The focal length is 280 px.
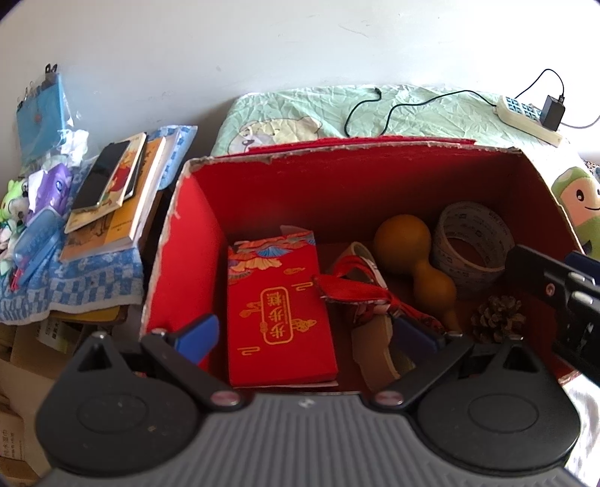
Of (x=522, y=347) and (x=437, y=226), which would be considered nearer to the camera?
(x=522, y=347)

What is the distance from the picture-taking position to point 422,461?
4.0cm

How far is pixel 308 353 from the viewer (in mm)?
187

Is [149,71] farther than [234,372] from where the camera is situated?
Yes

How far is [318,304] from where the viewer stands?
205 millimetres

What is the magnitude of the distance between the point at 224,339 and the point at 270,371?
6.0 centimetres

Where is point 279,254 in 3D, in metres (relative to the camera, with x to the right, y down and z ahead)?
(-0.023, 0.002, 0.231)

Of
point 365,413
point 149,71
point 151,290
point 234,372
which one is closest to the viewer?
point 365,413

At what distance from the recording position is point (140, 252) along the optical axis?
1.082 ft

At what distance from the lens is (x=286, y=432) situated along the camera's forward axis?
0.166 ft

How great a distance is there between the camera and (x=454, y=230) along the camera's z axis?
0.260 meters

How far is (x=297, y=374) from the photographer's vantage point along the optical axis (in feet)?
0.589

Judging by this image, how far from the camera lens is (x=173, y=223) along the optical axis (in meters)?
0.164

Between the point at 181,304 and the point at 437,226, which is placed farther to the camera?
the point at 437,226

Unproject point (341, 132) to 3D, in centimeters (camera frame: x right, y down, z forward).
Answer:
(5.2, -18.4, 39.7)

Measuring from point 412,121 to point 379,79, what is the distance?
159 mm

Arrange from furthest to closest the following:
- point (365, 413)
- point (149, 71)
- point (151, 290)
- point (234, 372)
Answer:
1. point (149, 71)
2. point (234, 372)
3. point (151, 290)
4. point (365, 413)

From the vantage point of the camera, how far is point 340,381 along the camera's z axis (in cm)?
20.3

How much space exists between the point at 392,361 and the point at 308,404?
151mm

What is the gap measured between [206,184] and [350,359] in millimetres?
179

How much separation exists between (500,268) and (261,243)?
8.21 inches

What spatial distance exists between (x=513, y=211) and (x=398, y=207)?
113 mm

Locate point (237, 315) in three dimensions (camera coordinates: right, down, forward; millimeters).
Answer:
(-53, 49, 206)
